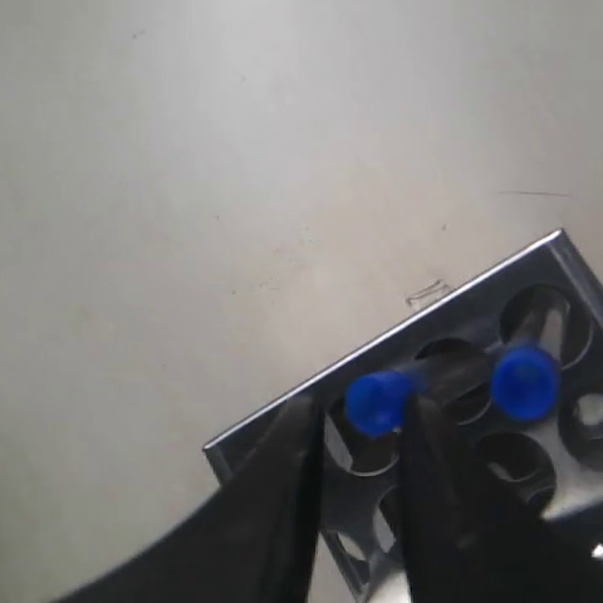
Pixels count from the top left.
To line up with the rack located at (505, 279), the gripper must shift right.
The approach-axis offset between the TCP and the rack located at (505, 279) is 4 centimetres.
